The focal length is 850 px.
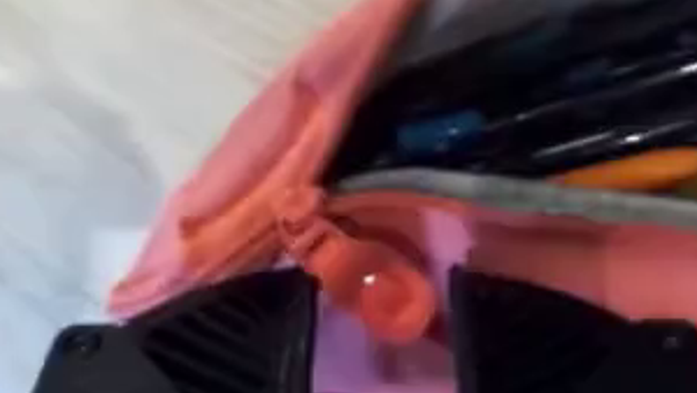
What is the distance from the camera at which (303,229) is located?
0.191 m

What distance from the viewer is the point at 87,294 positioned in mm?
293

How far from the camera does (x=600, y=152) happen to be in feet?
0.726

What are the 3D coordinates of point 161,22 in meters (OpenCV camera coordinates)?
(-0.060, -0.056, 0.274)

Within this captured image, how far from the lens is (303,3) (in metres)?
0.264

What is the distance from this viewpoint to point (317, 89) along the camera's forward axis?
197 millimetres

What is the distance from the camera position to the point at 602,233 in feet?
0.646

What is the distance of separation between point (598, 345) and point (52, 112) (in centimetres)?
20.9

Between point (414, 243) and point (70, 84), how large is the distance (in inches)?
5.70

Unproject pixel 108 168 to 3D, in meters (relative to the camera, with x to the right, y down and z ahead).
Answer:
(-0.080, -0.009, 0.285)

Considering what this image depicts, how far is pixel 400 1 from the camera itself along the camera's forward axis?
18.9cm

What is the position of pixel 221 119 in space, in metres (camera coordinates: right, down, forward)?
(-0.041, -0.025, 0.274)

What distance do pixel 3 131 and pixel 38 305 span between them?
0.061m

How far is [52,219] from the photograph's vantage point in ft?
0.956

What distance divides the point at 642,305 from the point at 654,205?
0.078 ft

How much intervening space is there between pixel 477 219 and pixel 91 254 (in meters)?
0.150

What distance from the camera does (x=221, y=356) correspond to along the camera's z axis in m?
0.144

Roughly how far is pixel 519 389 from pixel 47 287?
209 mm
